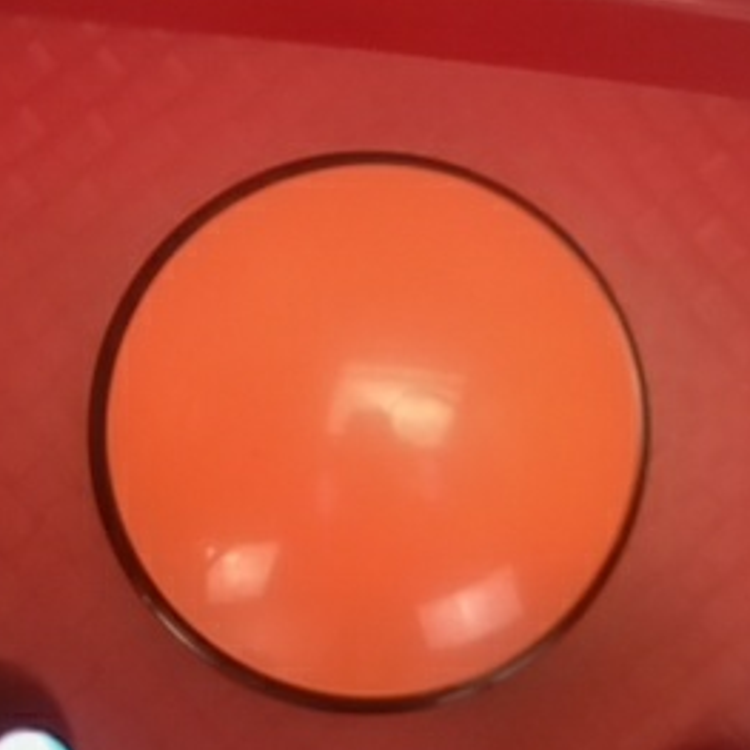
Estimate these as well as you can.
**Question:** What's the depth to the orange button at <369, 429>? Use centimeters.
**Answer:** 12.3 centimeters

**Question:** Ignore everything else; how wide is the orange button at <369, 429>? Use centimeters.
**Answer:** 7.3 centimeters

